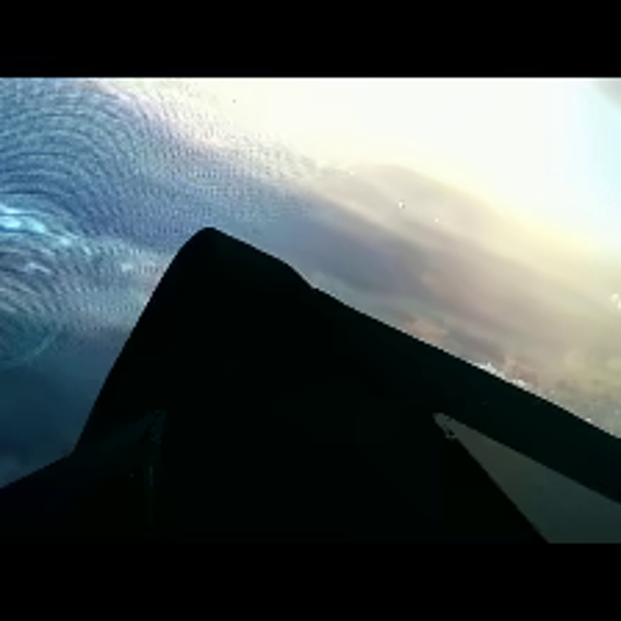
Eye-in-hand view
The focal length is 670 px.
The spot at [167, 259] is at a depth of 28.9 centimetres.
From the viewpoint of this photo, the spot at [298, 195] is 30.4 centimetres away.
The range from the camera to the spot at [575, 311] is 39.8 centimetres.
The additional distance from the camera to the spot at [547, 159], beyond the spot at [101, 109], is 9.4 centimetres.
